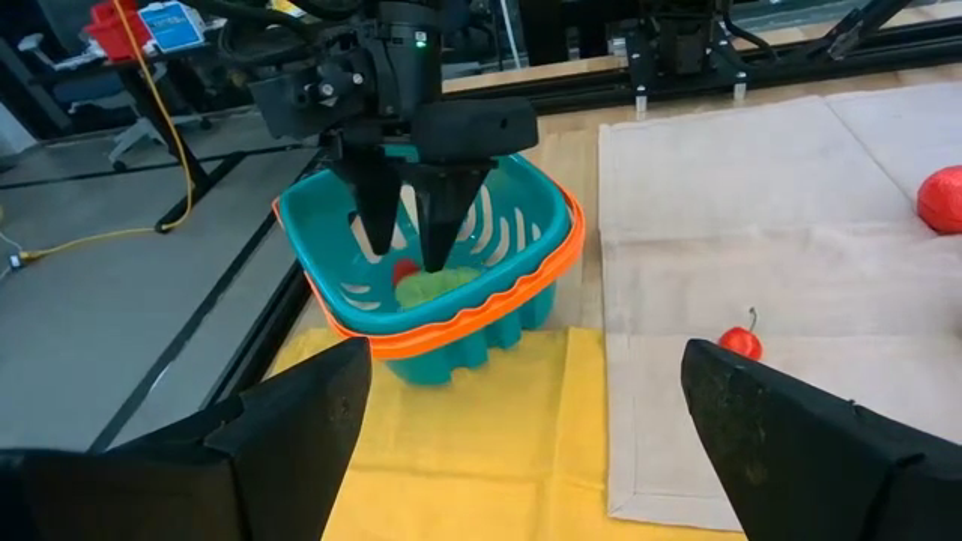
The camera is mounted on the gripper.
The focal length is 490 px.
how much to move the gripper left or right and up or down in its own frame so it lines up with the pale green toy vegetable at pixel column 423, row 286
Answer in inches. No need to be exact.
Left 2in, down 3in
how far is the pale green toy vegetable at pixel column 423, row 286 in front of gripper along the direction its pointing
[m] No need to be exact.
0.25m
